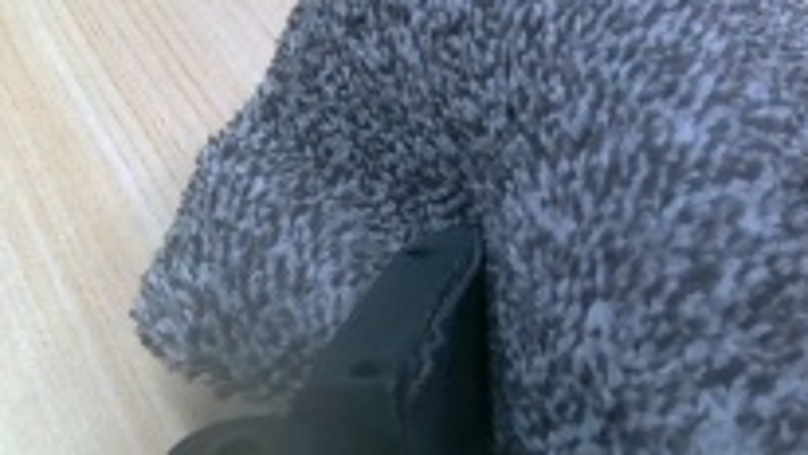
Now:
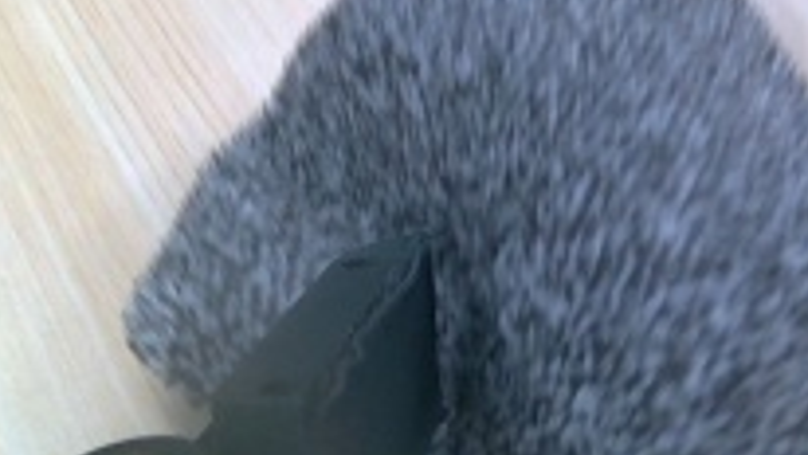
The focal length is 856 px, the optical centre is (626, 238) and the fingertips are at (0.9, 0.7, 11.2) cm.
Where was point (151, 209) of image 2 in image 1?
[147, 213]
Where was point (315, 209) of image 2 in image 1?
[330, 184]
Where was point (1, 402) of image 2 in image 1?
out of view
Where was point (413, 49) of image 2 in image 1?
out of view
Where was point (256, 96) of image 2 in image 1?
[252, 88]
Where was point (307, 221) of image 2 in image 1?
[325, 196]
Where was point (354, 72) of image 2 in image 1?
[346, 32]
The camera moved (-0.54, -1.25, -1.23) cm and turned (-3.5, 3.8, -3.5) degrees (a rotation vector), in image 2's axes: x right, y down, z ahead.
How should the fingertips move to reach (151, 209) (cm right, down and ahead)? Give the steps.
In image 1: (147, 213)
Lens distortion: small
Without the rotation = (147, 213) rotated by (3.5, -3.8, 3.5) degrees = (71, 126)
Disparity in y = 126 - 209 = -83 px
Pixels from centre = 126 - 238 = -112 px
Depth = (focal length * move down - pixels from centre * move ahead) / disparity = (856 * (-1.25) - (-112) * (-1.23)) / (-83) = (-1070 - 137.76) / (-83) = -1207.76 / (-83) = 14.6 cm
Right of the camera = (x - centre x) * depth / focal length = (151 - 626) * 14.6 / 856 = -8.1 cm
Down from the camera = (y - centre y) * depth / focal length = (209 - 238) * 14.6 / 856 = -0.5 cm
Offset = (right, down, depth) - fingertips = (-8.1, -0.5, 14.6) - (0.9, 0.7, 11.2) = (-9.0, -1.2, 3.4) cm
If I closed now, would that point be between the fingertips? no
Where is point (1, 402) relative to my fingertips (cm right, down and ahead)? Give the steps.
In image 1: out of view, so can't triangulate
Depth by eye: about 12.7 cm
Right of the camera = (x - centre x) * depth / focal length = (1 - 626) * 12.7 / 856 = -9.3 cm
Down from the camera = (y - centre y) * depth / focal length = (402 - 238) * 12.7 / 856 = 2.4 cm
Offset = (right, down, depth) - fingertips = (-9.3, 2.4, 12.7) - (0.9, 0.7, 11.2) = (-10.2, 1.7, 1.5) cm
If I closed now, would that point be between the fingertips? no
